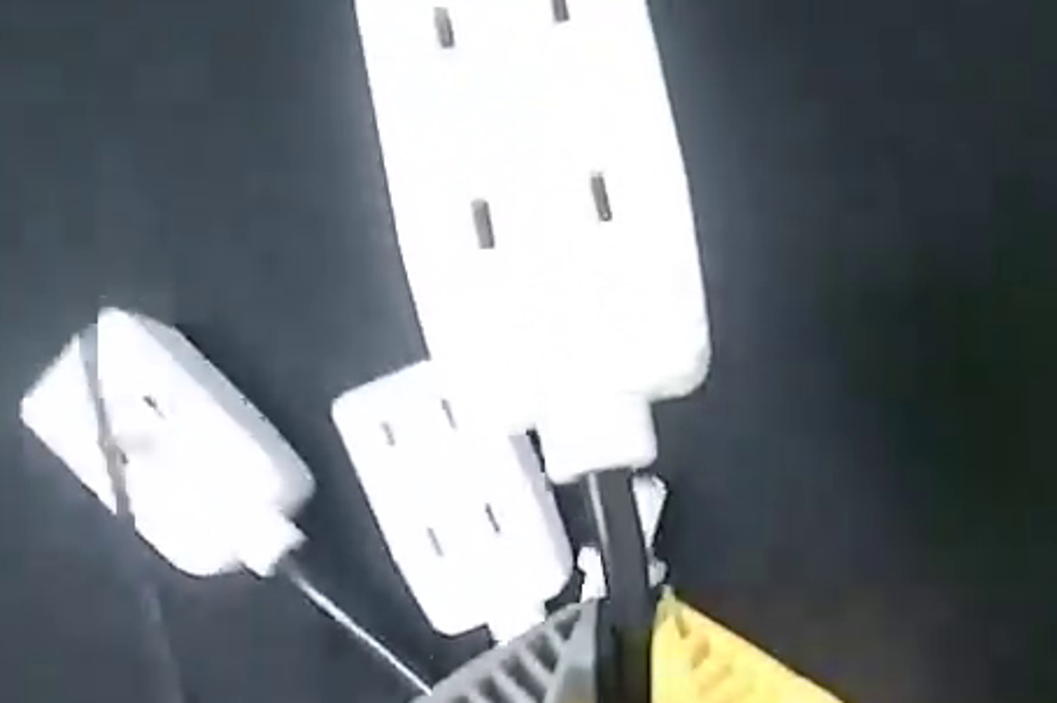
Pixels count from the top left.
<question>Turn the picture upside down. Is the white outlet block @ (511, 47) now to the left or right of the plug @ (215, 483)?</question>
<answer>left</answer>
<question>If I poke the right side of the plug, as seen in the image, does it move closer to the white outlet block @ (511, 47)?</question>
<answer>no</answer>
<question>If a point cloud filter discards everything beyond a cutoff distance, which of the white outlet block @ (511, 47) or the plug could survive while the other is cut?</question>
<answer>the white outlet block</answer>
<question>Rotate this image 180 degrees: would the plug then appear lower than the white outlet block @ (511, 47)?</question>
<answer>no</answer>
